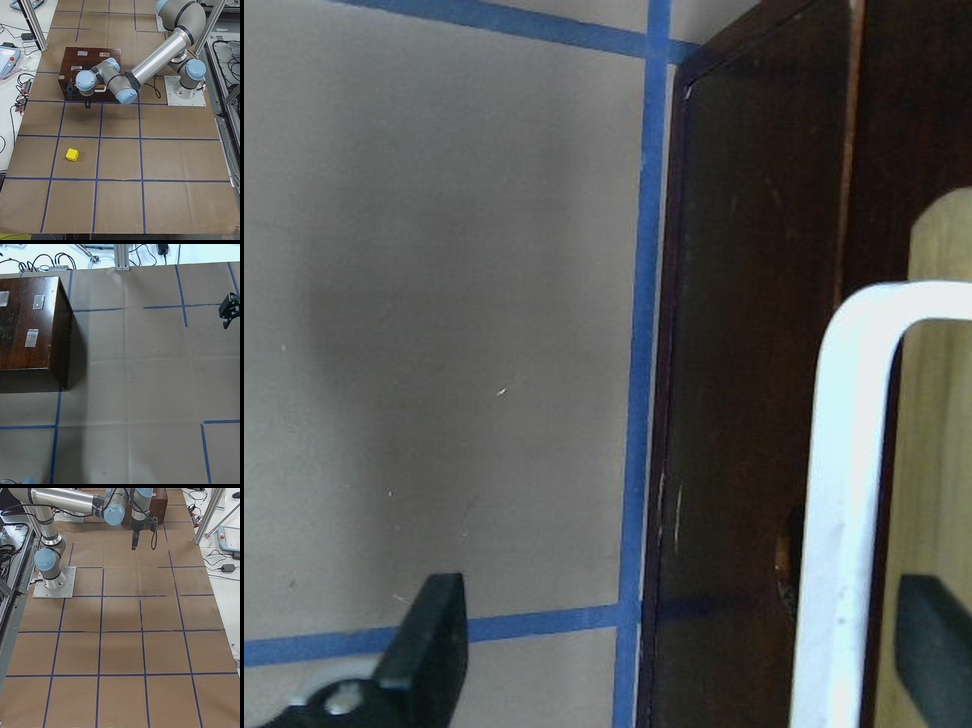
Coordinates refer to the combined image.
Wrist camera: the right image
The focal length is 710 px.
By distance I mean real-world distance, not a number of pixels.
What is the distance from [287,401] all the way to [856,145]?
0.685 feet

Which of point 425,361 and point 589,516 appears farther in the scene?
point 589,516

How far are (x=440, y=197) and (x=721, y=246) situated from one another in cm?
10.7

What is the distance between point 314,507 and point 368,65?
6.42 inches

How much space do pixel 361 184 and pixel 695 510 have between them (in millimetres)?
174

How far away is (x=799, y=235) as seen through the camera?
0.213 metres

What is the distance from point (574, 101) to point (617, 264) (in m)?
0.067

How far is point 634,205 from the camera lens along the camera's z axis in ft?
0.968

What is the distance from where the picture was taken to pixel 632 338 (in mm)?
301

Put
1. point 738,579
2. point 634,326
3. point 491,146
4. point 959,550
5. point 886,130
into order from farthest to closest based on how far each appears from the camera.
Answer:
point 634,326
point 491,146
point 738,579
point 886,130
point 959,550

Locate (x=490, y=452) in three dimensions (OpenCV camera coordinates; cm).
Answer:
(-4.7, 3.6, 28.7)

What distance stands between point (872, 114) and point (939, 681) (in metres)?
0.135

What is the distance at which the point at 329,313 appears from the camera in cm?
26.0

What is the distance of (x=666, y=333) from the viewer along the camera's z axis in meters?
0.297

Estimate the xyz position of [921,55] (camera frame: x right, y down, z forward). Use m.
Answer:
(0.074, -0.073, 0.167)

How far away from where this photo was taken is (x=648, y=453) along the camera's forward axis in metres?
0.310

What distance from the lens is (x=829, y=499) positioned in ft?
0.467

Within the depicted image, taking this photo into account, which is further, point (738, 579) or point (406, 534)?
point (406, 534)

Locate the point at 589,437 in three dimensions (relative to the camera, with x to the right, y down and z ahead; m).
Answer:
(-0.008, 0.031, 0.300)

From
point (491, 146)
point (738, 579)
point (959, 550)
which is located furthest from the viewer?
point (491, 146)

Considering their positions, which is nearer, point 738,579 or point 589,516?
point 738,579

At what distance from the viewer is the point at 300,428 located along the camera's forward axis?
0.262m

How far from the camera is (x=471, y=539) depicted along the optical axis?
0.945 ft
